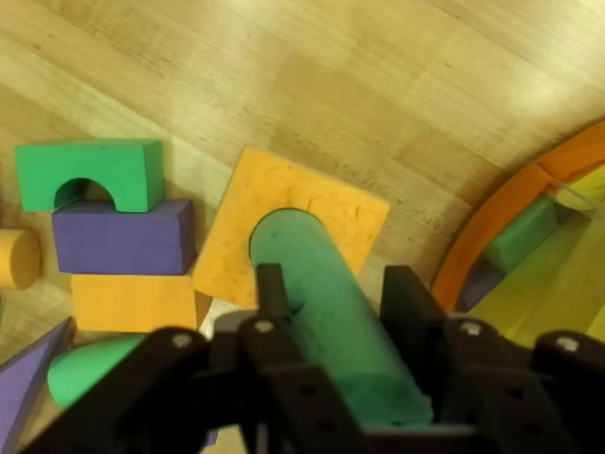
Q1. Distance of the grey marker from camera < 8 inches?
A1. I can't answer that: there isn't a grey marker in the photo.

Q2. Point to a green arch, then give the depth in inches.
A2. (83, 170), 11.3 inches

